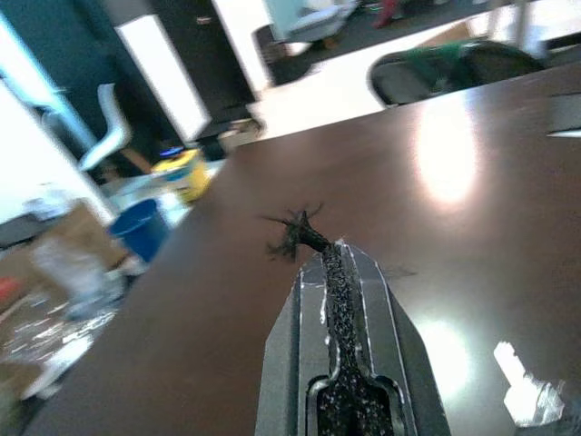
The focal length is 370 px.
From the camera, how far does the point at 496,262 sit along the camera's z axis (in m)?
0.312

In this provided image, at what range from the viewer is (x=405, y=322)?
0.077 m

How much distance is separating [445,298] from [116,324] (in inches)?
15.54

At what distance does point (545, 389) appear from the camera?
0.213 metres

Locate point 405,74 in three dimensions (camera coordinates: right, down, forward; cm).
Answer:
(26.3, -34.0, 88.3)

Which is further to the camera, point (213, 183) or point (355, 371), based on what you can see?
point (213, 183)

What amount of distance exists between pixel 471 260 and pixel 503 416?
141 mm

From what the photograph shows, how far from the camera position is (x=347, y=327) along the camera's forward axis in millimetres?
76

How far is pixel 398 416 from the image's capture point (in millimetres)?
62

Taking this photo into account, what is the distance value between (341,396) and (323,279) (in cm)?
3.0

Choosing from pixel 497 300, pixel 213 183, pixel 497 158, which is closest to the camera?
pixel 497 300

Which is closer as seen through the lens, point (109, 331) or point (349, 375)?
point (349, 375)

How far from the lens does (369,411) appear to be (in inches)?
2.49

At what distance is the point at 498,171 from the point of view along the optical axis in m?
0.404

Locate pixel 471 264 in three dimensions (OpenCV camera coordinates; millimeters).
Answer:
(152, 41, 320)

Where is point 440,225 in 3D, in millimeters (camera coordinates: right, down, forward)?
(147, 9, 374)

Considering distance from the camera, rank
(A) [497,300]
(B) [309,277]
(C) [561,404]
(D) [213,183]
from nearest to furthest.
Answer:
(B) [309,277], (C) [561,404], (A) [497,300], (D) [213,183]

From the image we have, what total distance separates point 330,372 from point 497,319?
0.820 feet

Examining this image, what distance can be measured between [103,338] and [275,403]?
47.3 cm

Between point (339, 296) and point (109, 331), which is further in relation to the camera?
point (109, 331)

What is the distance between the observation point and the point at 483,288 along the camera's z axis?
0.297 metres

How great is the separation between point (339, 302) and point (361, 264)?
0.016 m

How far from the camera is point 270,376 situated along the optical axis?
2.79 inches
